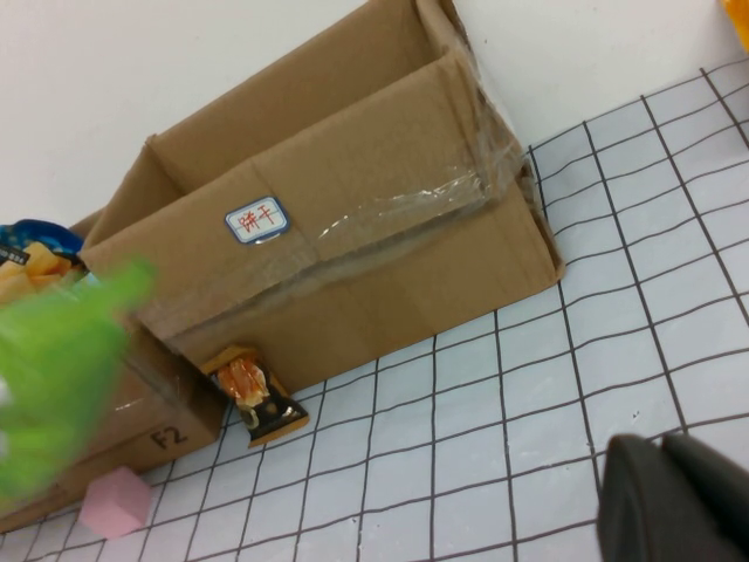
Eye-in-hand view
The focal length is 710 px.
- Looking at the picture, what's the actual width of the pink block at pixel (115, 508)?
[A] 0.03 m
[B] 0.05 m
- B
